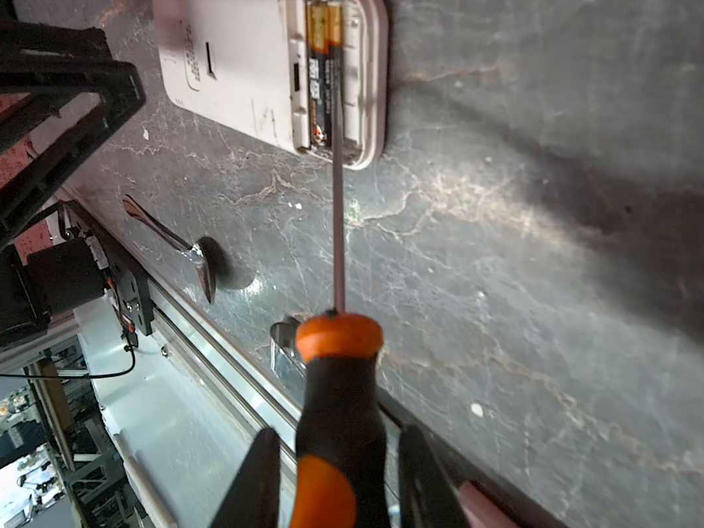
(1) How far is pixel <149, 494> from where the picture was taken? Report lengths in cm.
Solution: It's 68.3cm away.
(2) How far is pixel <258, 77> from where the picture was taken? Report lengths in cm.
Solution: It's 15.2cm away.
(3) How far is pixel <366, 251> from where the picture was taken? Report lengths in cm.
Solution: It's 17.3cm away.
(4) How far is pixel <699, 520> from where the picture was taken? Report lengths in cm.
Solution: It's 12.3cm away.
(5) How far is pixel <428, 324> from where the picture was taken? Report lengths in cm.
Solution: It's 16.4cm away.
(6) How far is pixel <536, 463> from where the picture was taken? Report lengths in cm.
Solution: It's 15.4cm away.
